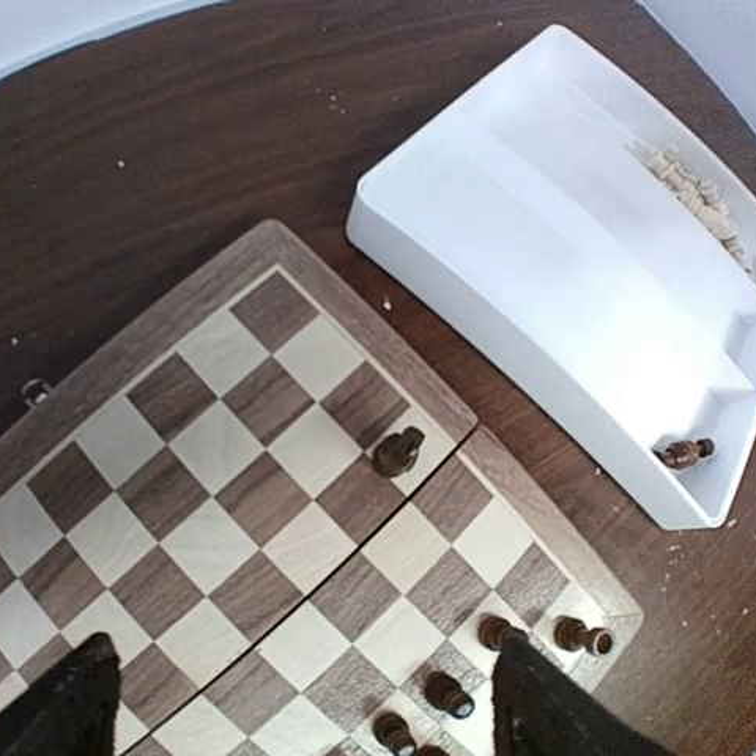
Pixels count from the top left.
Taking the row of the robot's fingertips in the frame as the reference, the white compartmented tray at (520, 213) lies above it.
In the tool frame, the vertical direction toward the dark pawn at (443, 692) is down.
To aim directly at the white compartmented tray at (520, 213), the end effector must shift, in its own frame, up.
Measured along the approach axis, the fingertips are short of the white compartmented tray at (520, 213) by 257 millimeters.
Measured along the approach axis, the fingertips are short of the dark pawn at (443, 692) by 64 millimeters.
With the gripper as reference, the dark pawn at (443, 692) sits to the right.
